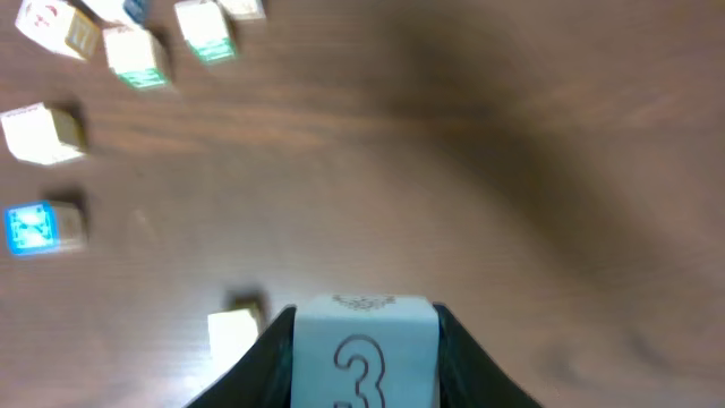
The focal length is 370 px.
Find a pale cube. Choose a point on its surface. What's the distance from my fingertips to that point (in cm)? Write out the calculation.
Where the fingertips would meet: at (358, 337), depth ≈ 9.5 cm
Pale cube: at (134, 51), depth ≈ 27.4 cm
Forward = object depth − fingertip depth = 27.4 − 9.5 = 17.9 cm
Right of the fingertips ≈ -16.9 cm
Down from the fingertips ≈ -14.8 cm
Straight-line distance = √(forward² + right² + down²) = √(17.9² + (-16.9)² + (-14.8)²) = 28.7 cm
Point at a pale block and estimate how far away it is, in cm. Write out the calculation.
Location: (366, 336)
Edges: (293, 351), (436, 351)
Apparent span = 436 − 293 = 143 px
Actual span ≈ 3.0 cm
Distance = focal length × actual span / apparent span = 370 × 3.0 / 143 = 7.8 cm
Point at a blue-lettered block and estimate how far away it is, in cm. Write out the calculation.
Location: (43, 222)
Edges: (41, 202), (47, 251)
Apparent span = √((47 − 41)² + (251 − 202)²) = 49 px
Actual span ≈ 3.5 cm
Distance = focal length × actual span / apparent span = 370 × 3.5 / 49 = 26.4 cm
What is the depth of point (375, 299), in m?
0.089
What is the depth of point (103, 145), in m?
0.296
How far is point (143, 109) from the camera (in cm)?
30.1
